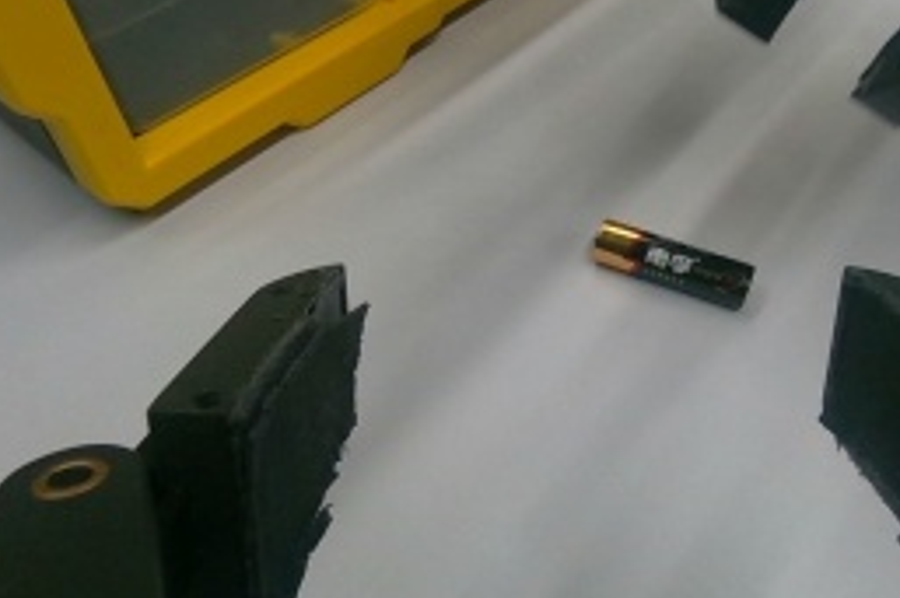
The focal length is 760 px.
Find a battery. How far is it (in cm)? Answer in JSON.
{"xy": [646, 257], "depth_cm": 23.8}
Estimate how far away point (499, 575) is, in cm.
18.6
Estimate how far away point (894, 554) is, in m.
0.189
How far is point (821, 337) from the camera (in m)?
0.232
